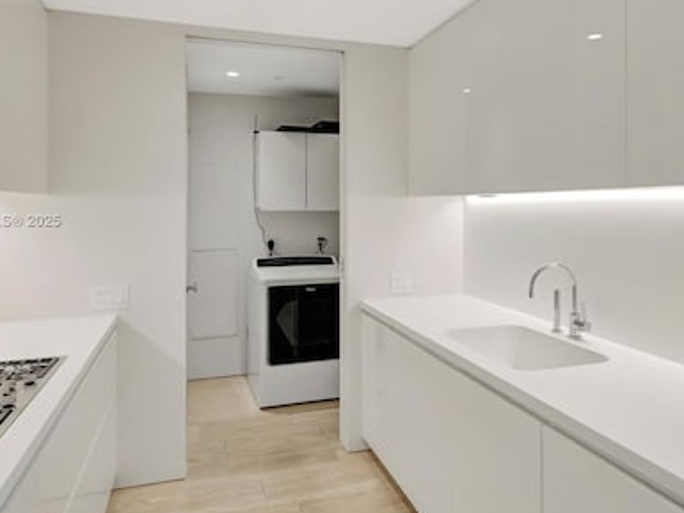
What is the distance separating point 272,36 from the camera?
110 inches

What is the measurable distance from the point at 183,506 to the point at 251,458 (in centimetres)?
51

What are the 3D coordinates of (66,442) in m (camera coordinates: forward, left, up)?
(1.68, 0.78, -0.53)

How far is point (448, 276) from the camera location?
120 inches

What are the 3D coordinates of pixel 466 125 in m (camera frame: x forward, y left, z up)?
(2.31, -0.56, 0.59)

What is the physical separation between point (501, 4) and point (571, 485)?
1.70 meters

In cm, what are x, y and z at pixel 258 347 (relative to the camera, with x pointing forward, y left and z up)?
(398, 58, -64)

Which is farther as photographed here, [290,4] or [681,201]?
[290,4]

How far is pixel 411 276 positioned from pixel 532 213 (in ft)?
2.83

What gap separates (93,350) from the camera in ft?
7.02

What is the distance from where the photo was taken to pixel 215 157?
450 centimetres

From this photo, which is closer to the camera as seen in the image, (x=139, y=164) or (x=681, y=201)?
(x=681, y=201)

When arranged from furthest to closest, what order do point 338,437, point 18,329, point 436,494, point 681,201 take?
point 338,437 → point 18,329 → point 436,494 → point 681,201

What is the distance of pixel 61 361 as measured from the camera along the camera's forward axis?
1968 mm

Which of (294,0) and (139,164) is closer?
(294,0)

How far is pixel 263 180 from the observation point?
4293 mm

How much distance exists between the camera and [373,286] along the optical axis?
2998mm

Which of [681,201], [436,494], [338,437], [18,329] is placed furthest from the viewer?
[338,437]

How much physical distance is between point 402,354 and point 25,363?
1416mm

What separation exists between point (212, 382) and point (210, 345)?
0.30 m

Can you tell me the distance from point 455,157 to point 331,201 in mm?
2043

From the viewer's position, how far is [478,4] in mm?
2155

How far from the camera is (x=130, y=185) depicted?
2.73 metres
